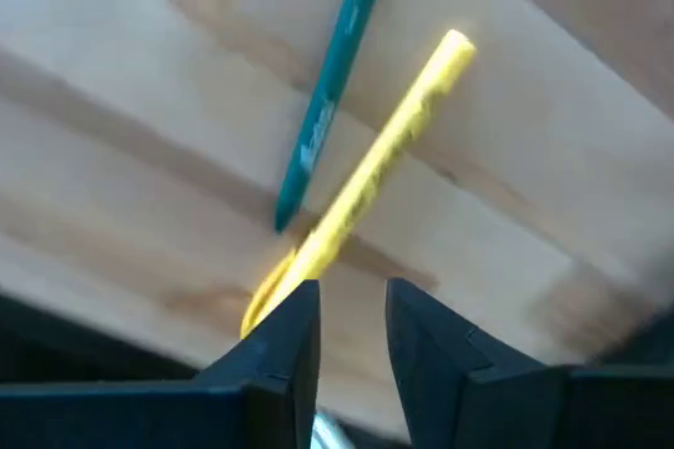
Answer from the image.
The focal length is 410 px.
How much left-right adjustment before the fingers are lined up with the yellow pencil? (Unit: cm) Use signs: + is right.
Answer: -1.4
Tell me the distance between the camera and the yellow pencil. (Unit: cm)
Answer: 15.8
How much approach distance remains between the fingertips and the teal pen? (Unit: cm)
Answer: 3.4
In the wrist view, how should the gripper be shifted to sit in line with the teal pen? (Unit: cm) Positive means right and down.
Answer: (-0.3, -6.1)
